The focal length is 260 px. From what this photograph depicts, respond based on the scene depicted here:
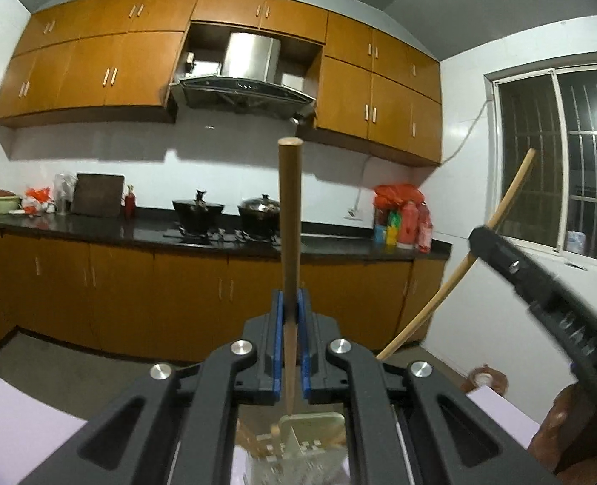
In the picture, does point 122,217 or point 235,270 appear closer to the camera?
point 235,270

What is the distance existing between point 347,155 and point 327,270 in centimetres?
102.2

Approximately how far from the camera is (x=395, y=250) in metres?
1.72

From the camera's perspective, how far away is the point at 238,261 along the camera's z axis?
1.29 m

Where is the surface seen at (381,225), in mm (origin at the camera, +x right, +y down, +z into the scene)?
(659, -134, 2007)

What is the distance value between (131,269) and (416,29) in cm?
262.6

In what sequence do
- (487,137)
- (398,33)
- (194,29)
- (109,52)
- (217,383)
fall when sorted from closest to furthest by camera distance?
1. (217,383)
2. (109,52)
3. (194,29)
4. (487,137)
5. (398,33)

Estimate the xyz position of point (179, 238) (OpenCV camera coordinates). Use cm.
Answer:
(-61.1, -1.5, 124.7)

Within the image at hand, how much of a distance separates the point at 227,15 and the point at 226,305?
1.79 metres

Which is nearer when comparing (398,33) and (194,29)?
(194,29)

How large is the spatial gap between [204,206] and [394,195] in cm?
142.5

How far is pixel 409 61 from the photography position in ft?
5.20

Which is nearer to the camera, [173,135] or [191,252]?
[191,252]

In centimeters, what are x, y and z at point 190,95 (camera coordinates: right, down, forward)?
(-65.3, -88.9, 130.3)

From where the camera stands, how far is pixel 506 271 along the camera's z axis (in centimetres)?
10.2

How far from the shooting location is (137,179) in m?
1.53

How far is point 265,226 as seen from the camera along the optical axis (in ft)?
5.00

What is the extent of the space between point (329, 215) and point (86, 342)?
195.7 cm

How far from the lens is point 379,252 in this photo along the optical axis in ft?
5.21

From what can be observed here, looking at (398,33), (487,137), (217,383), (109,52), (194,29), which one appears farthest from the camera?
(398,33)

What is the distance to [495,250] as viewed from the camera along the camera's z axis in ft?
0.37

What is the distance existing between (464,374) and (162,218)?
95.26 inches

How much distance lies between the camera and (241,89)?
125.1 centimetres
